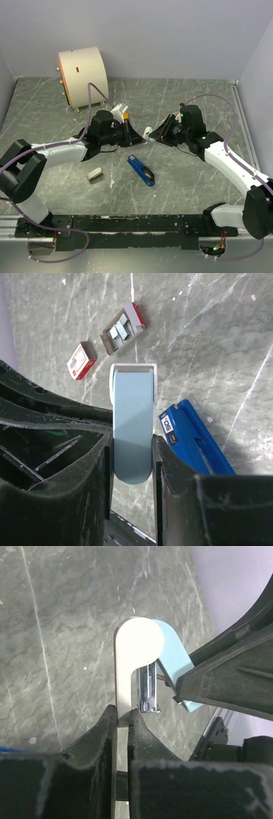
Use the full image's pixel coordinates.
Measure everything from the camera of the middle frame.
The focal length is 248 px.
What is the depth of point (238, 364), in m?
0.247
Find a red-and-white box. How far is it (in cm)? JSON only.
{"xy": [81, 362], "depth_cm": 42.5}
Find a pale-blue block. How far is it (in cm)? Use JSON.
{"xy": [132, 415], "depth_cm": 13.4}
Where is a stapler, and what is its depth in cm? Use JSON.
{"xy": [196, 444], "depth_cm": 27.4}
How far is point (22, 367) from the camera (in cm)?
68.3
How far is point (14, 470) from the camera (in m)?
0.177
